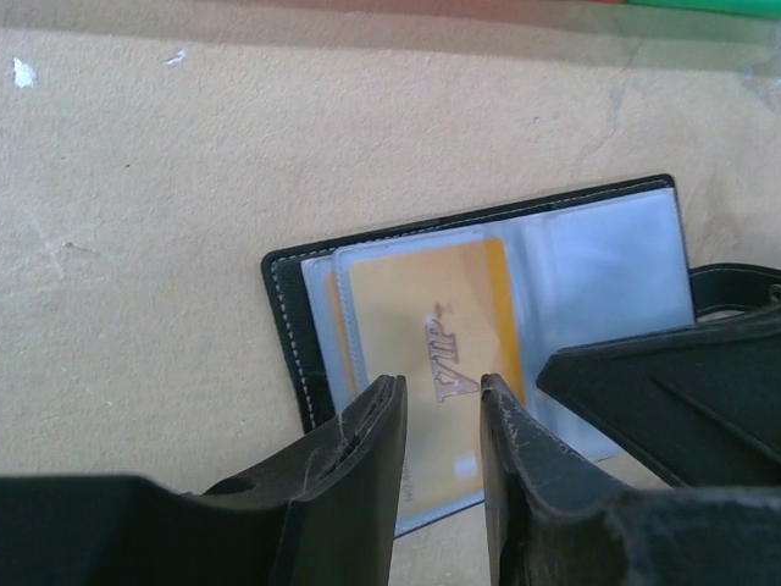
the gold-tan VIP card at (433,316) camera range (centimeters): 18
